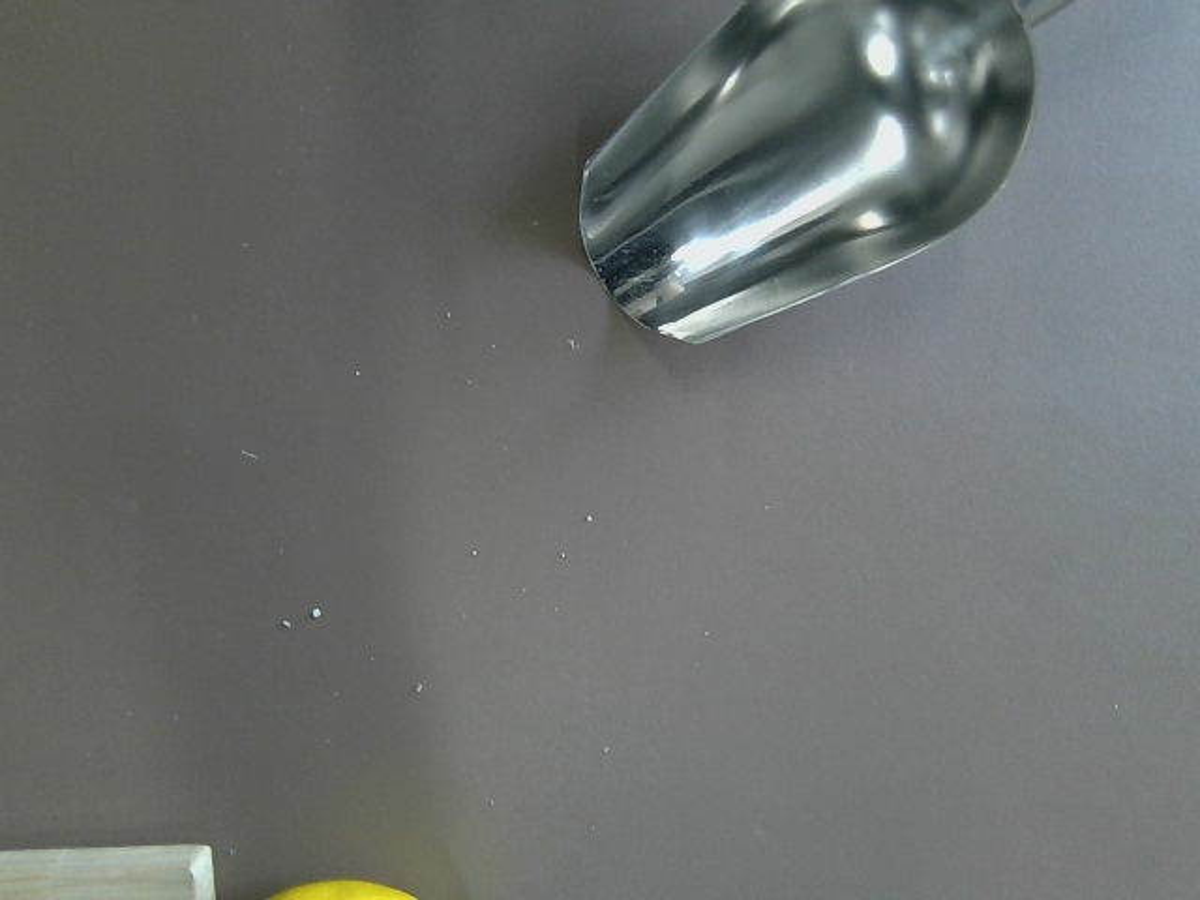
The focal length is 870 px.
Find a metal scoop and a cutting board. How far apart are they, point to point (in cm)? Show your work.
Metal scoop: pixel (825, 160), depth ~ 28.0 cm
Cutting board: pixel (104, 872), depth ~ 30.5 cm
Offset across the image ~ 34.8 cm
Depth offset = 30.5 - 28.0 = 2.5 cm
Straight-line distance = sqrt(offset across the image**2 + depth offset**2) = sqrt(34.8**2 + 2.5**2) = 34.9 cm
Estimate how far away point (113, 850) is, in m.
0.308
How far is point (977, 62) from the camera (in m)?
0.272
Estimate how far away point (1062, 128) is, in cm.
31.4
